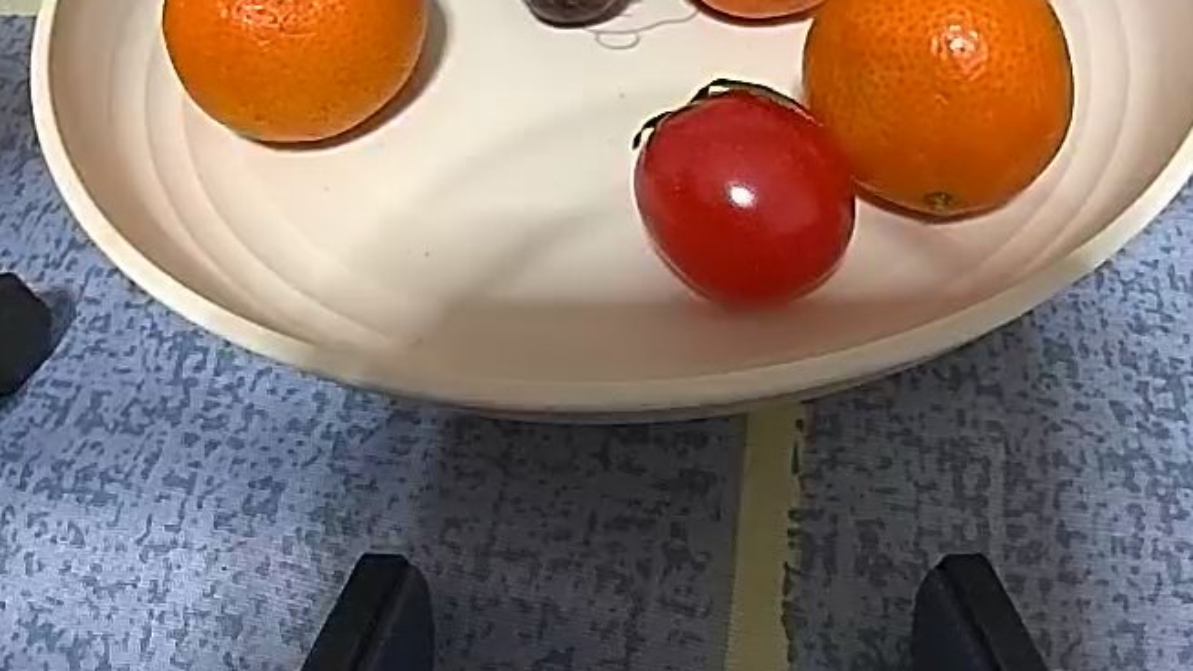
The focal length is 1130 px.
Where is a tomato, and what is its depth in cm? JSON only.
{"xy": [746, 191], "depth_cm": 13.3}
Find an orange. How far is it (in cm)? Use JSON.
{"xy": [939, 75], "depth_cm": 13.2}
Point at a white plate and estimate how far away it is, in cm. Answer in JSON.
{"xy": [463, 249], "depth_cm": 15.4}
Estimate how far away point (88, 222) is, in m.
0.127
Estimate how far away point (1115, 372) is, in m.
0.143
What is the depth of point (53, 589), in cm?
12.4
